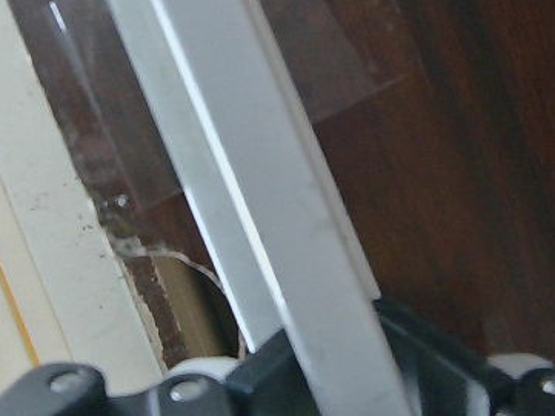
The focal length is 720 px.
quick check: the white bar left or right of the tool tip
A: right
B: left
B
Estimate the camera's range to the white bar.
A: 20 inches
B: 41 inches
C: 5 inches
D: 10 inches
C
